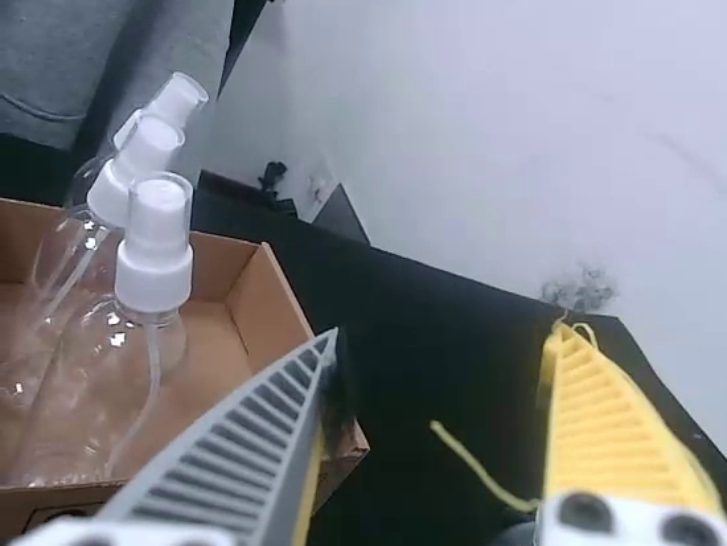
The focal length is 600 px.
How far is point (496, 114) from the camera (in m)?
1.179
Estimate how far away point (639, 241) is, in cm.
86.7
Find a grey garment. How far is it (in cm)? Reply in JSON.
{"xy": [113, 7], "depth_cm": 52.3}
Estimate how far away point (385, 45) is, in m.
1.570
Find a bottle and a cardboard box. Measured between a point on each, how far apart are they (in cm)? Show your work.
Bottle: at (122, 348), depth: about 21.1 cm
Cardboard box: at (242, 315), depth: about 38.0 cm
Offset in the image plane: about 1.2 cm
Depth offset = 38.0 - 21.1 = 16.9 cm
Distance = sqrt(offset in the image plane^2 + depth offset^2) = sqrt(1.2^2 + 16.9^2) = 16.9 cm
